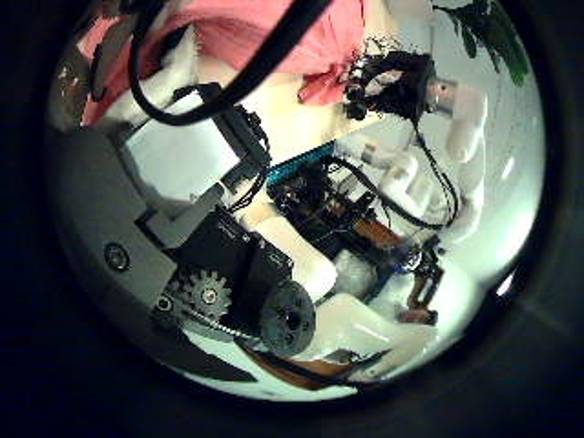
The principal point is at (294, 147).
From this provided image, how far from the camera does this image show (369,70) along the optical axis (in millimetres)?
271

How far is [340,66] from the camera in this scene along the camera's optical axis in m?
0.312

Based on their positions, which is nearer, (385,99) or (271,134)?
(385,99)

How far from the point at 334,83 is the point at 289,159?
0.878 ft

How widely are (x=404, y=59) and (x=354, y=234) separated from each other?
0.801 metres

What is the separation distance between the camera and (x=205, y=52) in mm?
157

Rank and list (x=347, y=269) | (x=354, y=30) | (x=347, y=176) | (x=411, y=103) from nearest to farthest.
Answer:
(x=411, y=103), (x=354, y=30), (x=347, y=269), (x=347, y=176)

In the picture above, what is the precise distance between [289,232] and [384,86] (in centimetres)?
33.0

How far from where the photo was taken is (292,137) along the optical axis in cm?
35.0

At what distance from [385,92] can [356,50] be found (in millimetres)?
203

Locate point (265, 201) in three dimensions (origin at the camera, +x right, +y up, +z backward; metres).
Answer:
(-0.063, -0.118, -0.287)

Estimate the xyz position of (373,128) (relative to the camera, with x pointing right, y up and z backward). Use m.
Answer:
(0.768, 0.187, -1.226)

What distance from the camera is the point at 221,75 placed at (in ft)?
0.628

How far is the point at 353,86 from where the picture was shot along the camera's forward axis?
12.32 inches

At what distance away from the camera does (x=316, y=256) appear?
0.185 metres

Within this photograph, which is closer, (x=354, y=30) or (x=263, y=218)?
(x=263, y=218)

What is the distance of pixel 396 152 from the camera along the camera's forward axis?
420 millimetres

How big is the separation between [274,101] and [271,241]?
26.4cm

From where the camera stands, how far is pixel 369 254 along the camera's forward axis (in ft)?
1.689

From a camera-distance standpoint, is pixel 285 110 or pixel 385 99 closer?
pixel 385 99

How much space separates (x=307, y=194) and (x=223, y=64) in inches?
27.17

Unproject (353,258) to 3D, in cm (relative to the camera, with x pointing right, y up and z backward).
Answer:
(29.7, -55.6, -54.0)

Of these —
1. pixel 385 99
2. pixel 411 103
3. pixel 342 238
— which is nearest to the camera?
pixel 411 103
